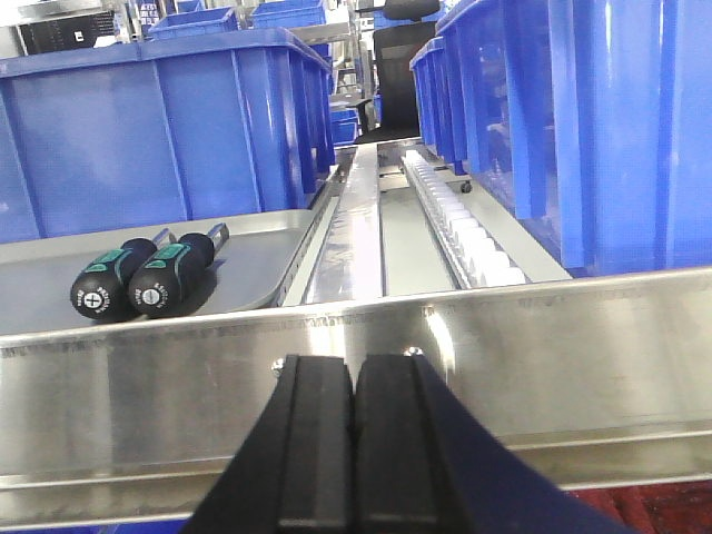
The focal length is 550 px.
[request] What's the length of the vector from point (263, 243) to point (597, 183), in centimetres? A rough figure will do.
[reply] 25 cm
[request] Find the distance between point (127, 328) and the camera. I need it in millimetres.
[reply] 230 mm
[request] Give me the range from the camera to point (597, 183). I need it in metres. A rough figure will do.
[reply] 0.26 m
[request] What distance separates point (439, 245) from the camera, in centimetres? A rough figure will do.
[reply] 43 cm
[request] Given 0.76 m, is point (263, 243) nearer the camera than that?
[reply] Yes
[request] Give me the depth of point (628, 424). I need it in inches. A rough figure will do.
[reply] 9 in
